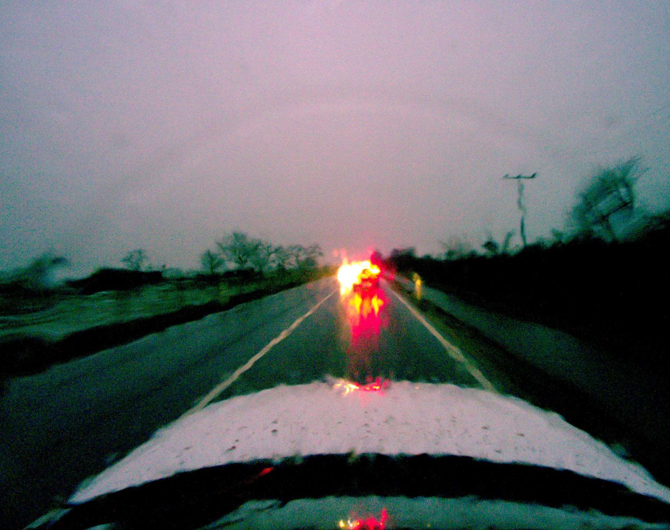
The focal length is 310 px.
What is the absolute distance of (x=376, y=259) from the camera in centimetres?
2022

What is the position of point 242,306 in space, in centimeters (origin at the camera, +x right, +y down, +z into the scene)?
(-385, 175, 1376)

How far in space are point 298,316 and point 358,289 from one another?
38.0ft

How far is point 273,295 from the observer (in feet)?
59.1

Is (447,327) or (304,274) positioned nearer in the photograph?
(447,327)

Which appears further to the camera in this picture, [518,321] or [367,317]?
[367,317]

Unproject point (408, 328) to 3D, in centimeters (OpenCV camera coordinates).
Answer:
(178, 149, 732)

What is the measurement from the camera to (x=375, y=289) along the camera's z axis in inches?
812

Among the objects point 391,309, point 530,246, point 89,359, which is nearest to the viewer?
point 89,359

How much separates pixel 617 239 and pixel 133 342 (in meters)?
12.5

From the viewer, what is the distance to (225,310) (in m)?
13.9

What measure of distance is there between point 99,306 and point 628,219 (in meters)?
30.4

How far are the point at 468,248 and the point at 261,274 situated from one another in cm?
1784

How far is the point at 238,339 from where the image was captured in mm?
6873

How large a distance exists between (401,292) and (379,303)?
12.5 feet

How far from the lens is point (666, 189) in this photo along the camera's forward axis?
5.89 meters

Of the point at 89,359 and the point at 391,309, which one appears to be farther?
the point at 391,309

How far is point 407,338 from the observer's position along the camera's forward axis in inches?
249

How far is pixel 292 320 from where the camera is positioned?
8047 millimetres

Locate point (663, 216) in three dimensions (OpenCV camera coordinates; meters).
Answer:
(7.33, -1.07, 6.32)

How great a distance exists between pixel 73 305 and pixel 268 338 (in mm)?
27599

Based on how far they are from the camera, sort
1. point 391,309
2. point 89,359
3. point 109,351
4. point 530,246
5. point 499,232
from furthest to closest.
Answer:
point 530,246 > point 499,232 > point 391,309 > point 109,351 > point 89,359

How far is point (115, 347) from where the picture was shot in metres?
7.07
